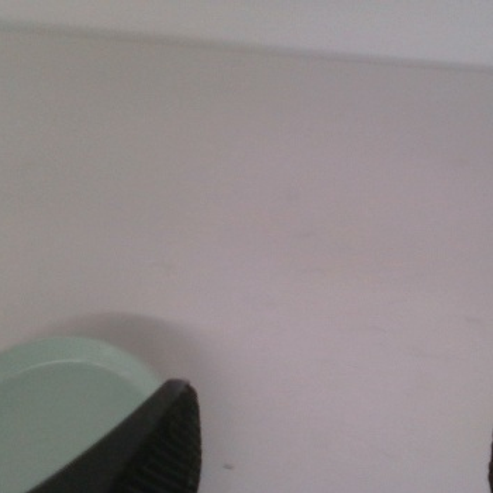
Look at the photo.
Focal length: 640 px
[request] How far in the gripper's pointing direction does the green bowl at (33, 428) lie beyond the fingertips?
A. 10.4in
B. 15.0in
[reply] A
[request] gripper to the green bowl at (33, 428): go left or go right?
A. left
B. right
[reply] A
